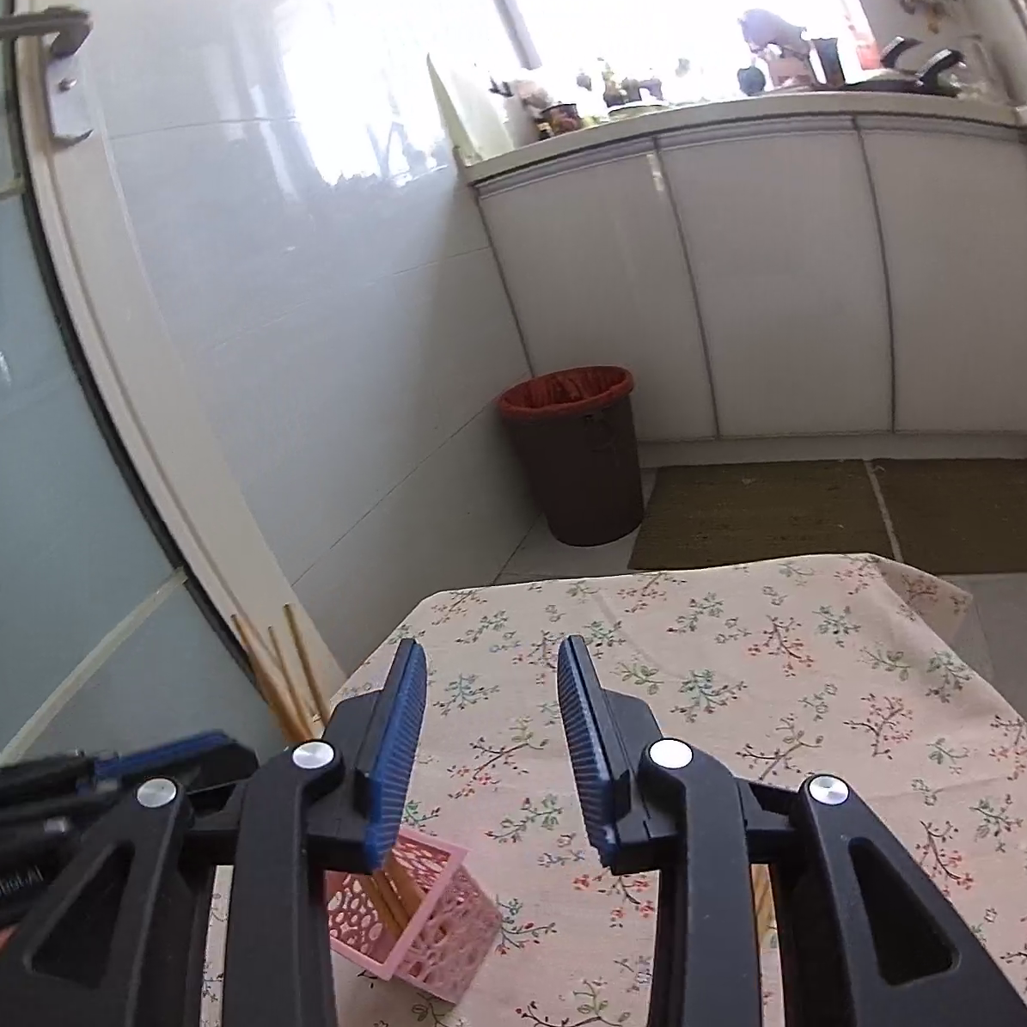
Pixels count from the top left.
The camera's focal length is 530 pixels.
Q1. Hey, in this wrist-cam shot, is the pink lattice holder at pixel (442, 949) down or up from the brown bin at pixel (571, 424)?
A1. down

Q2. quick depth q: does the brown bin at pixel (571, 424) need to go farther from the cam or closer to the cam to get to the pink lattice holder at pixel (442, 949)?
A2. closer

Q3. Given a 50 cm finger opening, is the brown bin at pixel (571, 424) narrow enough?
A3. yep

